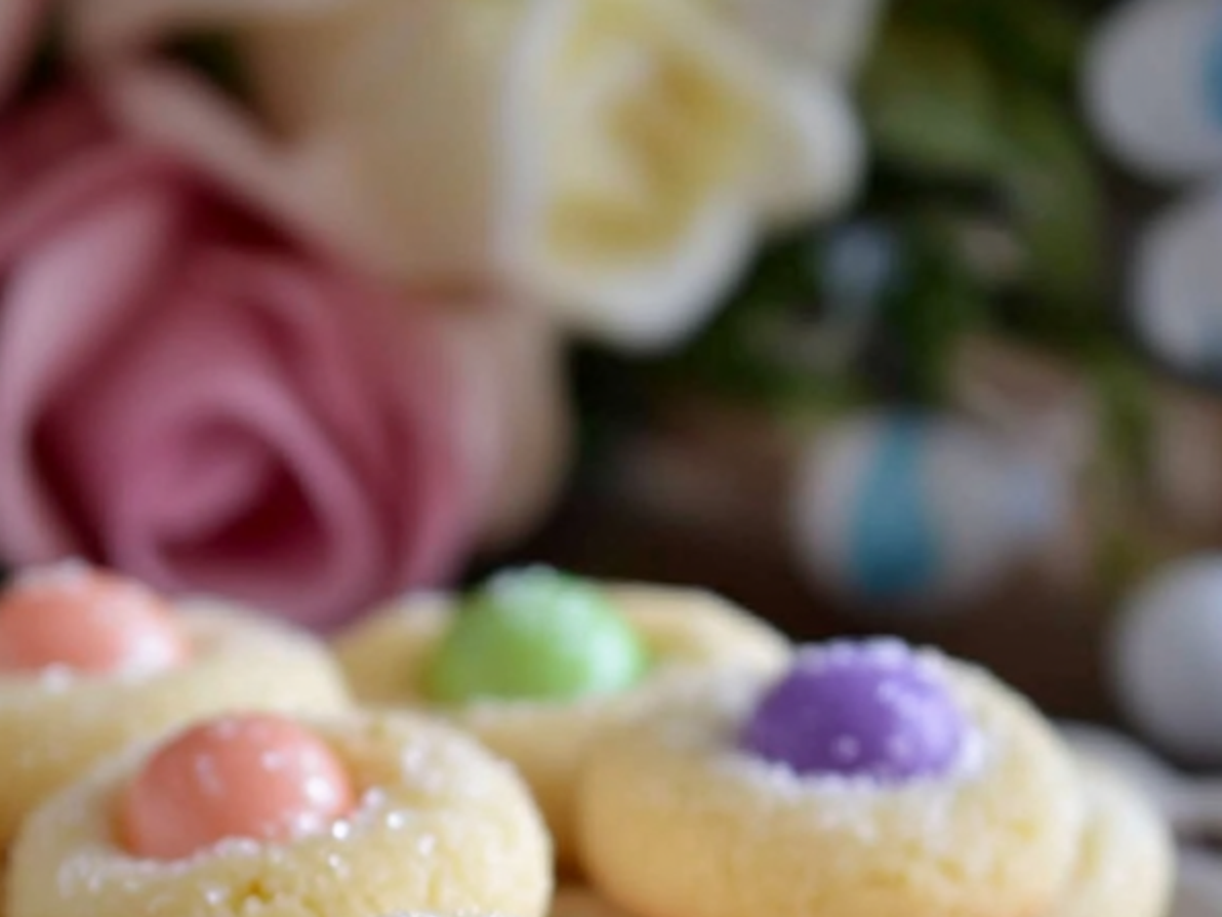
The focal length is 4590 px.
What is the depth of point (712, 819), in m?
0.363
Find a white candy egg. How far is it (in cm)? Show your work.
Pixel: (917, 509)
Opposite edges: (792, 515), (1063, 499)
Size in pixels = √((1063 - 792)² + (515 - 499)²) = 271 px
True size ≈ 2.9 cm
Distance = focal length · true size / size in pixels = 4590 · 2.9 / 271 = 49.1 cm
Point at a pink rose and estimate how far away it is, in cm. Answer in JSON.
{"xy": [150, 382], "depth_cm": 49.6}
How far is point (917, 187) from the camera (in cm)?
50.8
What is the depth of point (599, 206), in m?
0.487
